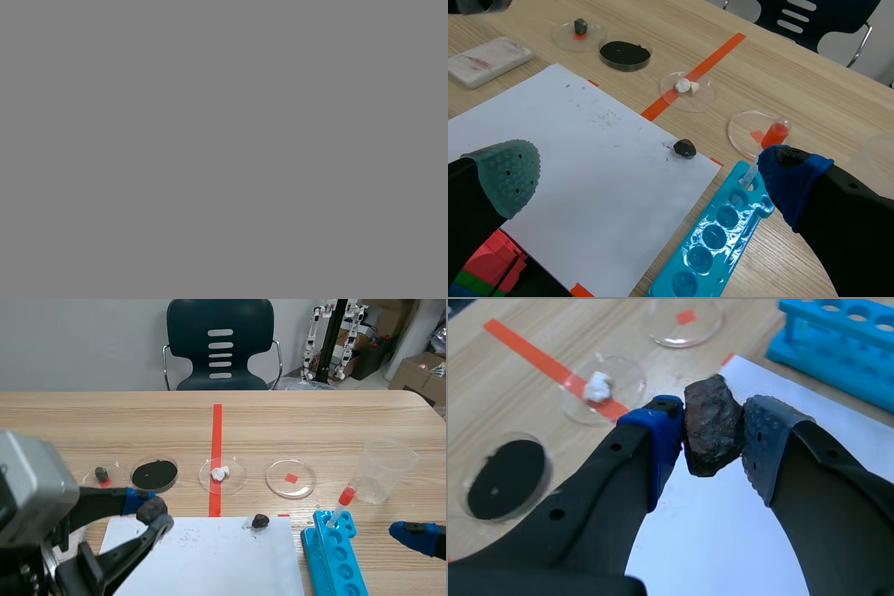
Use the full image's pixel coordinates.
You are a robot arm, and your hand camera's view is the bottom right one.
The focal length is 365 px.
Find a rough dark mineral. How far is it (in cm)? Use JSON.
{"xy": [713, 424], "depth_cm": 13.3}
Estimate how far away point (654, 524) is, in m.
0.295
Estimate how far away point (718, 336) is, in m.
0.401
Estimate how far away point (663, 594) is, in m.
0.265
